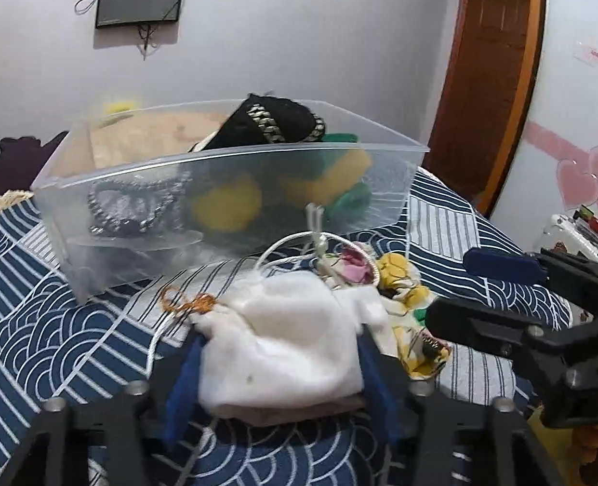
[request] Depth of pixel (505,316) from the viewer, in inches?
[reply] 3.6 inches, roughly.
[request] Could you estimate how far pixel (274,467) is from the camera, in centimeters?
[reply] About 9.0 centimeters from the camera.
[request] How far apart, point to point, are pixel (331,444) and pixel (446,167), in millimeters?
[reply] Close to 2327 millimeters.
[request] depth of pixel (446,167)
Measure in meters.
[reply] 2.025 meters.
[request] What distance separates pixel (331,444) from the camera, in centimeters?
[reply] The depth is 9.9 centimeters.
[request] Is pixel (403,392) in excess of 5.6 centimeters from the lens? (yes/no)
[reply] yes
